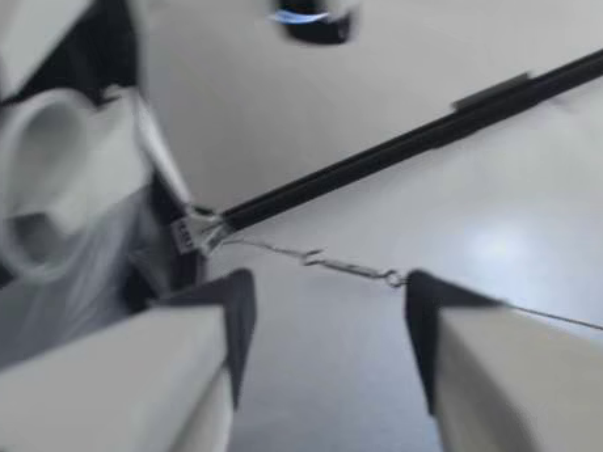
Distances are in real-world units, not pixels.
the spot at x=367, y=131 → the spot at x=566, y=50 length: 18.5cm
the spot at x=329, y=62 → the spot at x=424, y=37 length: 8.3cm
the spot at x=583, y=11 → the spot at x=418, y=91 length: 15.4cm
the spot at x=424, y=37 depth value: 71.9cm
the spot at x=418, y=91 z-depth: 73.1cm
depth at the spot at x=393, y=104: 73.5cm
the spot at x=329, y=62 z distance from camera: 73.0cm
